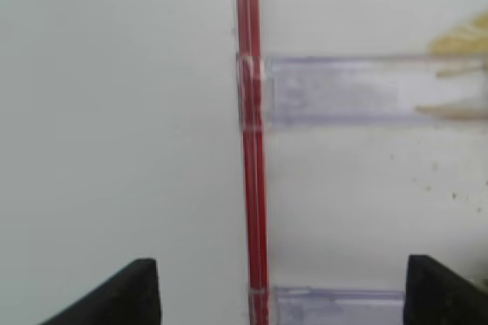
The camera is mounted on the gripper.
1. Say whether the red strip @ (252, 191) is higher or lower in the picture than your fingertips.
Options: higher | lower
higher
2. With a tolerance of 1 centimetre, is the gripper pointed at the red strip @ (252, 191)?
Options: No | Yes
No
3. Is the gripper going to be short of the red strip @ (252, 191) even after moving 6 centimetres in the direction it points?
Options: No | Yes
Yes
